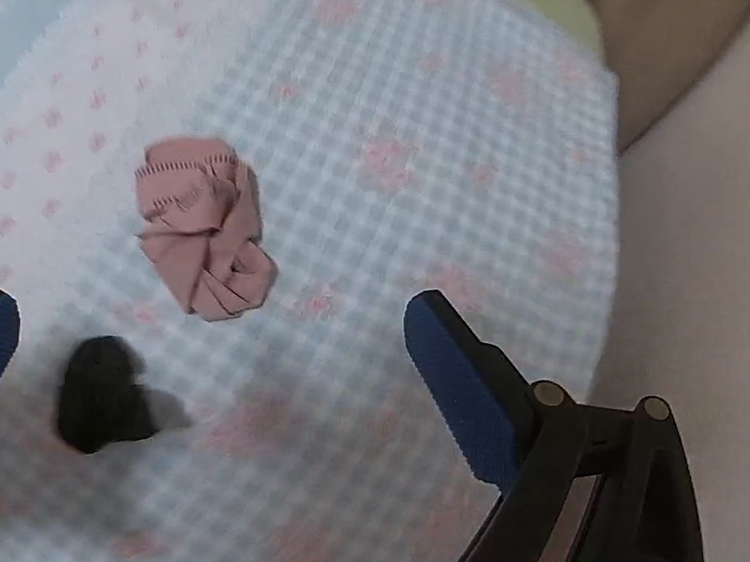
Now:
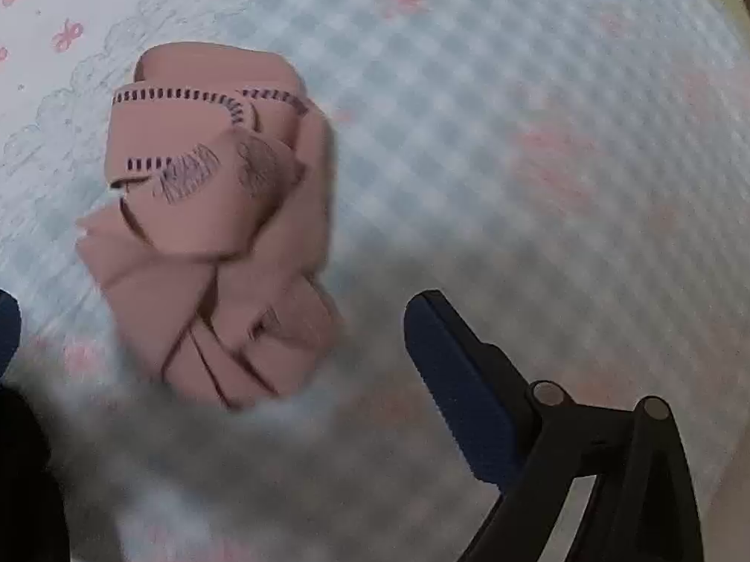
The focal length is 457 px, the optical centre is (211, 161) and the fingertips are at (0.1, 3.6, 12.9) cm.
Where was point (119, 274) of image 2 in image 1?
[162, 254]
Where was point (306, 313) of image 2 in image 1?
[254, 258]
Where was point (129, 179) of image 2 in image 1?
[155, 212]
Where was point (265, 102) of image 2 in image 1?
[216, 163]
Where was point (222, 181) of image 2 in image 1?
[204, 198]
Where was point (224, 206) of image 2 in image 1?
[207, 209]
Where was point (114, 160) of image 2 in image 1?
[144, 204]
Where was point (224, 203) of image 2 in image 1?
[207, 207]
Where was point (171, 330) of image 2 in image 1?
[191, 279]
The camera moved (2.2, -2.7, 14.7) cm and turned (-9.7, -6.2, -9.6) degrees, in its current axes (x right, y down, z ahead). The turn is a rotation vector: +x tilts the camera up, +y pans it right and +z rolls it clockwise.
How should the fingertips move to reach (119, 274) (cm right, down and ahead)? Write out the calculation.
In image 1: (162, 254)
Lens distortion: small
With the camera's turn undone = (162, 254) rotated by (9.7, 6.2, 9.6) degrees = (204, 170)
Parallax in y = 170 - 274 = -104 px
Pixels from centre = 170 - 161 = 9 px
Depth = (focal length × move down - pixels from centre × move ahead) / parallax = (457 × (-2.7) - 9 × 14.7) / (-104) = (-1233.9 - 132.3) / (-104) = -1366.2 / (-104) = 13.1 cm
Right of the camera ≈ -2.7 cm
Down from the camera ≈ 3.4 cm
From the fingertips = (right, down, depth) - fingertips = (-2.7, 3.4, 13.1) - (0.1, 3.6, 12.9) = (-2.8, -0.2, 0.2) cm
Between the fingers? maybe
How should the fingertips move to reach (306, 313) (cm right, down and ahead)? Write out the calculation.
In image 1: (254, 258)
Lens distortion: small
With the camera's turn undone = (254, 258) rotated by (9.7, 6.2, 9.6) degrees = (293, 190)
Parallax in y = 190 - 313 = -123 px
Pixels from centre = 190 - 161 = 29 px
Depth = (focal length × move down - pixels from centre × move ahead) / parallax = (457 × (-2.7) - 29 × 14.7) / (-123) = (-1233.9 - 426.3) / (-123) = -1660.2 / (-123) = 13.5 cm
Right of the camera ≈ 3.0 cm
Down from the camera ≈ 4.7 cm
From the fingertips = (right, down, depth) - fingertips = (3.0, 4.7, 13.5) - (0.1, 3.6, 12.9) = (2.9, 1.1, 0.6) cm
Between the fingers? maybe
